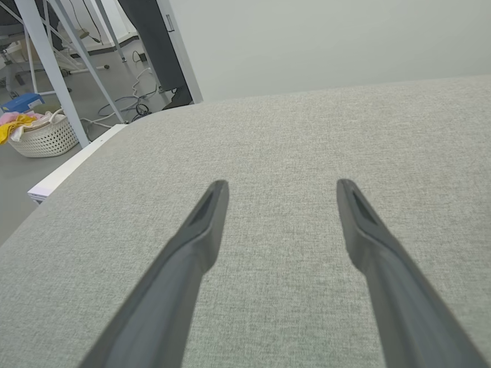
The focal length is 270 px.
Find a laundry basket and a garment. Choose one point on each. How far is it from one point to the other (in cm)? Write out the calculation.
Laundry basket: pixel (48, 139), depth ~ 117.0 cm
Garment: pixel (160, 54), depth ~ 113.4 cm
Difference in the image plane ~ 62.3 cm
Depth difference = 117.0 - 113.4 = 3.6 cm
Straight-line distance = sqrt(difference in the image plane**2 + depth difference**2) = sqrt(62.3**2 + 3.6**2) = 62.4 cm
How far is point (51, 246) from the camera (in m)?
0.245
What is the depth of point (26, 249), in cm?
25.2
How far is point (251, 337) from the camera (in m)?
0.158
